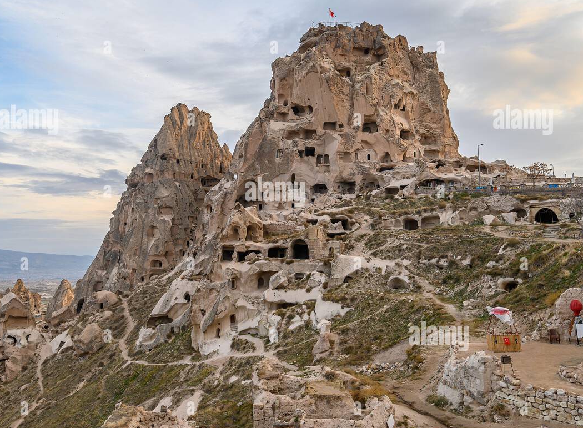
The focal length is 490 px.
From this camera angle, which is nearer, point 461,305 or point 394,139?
point 461,305

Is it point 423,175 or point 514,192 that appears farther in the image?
point 423,175

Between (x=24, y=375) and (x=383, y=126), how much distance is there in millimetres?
57112

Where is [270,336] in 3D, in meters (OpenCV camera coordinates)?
(-1.47, 8.62, 34.30)

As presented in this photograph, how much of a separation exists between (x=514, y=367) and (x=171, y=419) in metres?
10.7

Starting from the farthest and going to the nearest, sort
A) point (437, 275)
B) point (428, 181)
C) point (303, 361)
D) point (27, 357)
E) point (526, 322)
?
point (428, 181)
point (27, 357)
point (437, 275)
point (303, 361)
point (526, 322)

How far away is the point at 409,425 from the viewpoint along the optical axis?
514 inches

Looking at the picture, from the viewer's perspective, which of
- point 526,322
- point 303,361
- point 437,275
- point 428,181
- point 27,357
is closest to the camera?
point 526,322

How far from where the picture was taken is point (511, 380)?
1339cm

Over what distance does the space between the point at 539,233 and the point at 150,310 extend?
39.1 meters

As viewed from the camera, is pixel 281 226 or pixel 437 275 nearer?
pixel 437 275

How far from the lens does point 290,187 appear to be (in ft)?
234

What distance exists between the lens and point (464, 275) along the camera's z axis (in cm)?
3376

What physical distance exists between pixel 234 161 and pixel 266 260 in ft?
119

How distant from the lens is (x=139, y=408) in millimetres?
14904

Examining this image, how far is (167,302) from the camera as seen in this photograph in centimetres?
4661

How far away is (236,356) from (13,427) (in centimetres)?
1977

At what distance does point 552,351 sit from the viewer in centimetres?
1702

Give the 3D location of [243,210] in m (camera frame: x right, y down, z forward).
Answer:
(-5.12, -0.42, 52.02)

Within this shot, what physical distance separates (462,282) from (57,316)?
5176 cm

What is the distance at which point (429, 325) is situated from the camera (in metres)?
25.6

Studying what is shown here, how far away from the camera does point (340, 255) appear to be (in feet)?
137

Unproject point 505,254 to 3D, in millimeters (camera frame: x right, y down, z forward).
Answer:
(13992, 2653, 32538)
